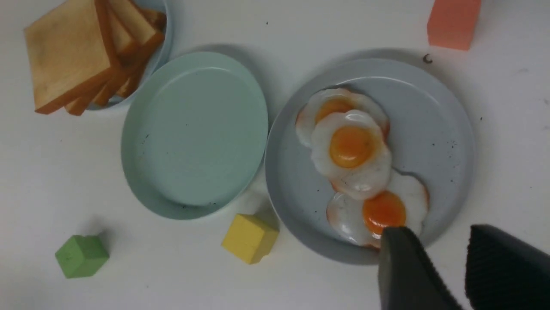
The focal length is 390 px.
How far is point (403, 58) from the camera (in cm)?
37.0
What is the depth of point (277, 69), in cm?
41.9
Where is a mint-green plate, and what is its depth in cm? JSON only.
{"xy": [195, 128], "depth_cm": 44.2}
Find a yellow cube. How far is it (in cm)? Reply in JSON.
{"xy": [249, 240], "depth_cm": 35.7}
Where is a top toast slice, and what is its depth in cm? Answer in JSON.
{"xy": [73, 60], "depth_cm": 44.1}
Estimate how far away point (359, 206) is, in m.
0.35
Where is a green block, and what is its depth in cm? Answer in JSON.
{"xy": [83, 255], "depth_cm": 42.9}
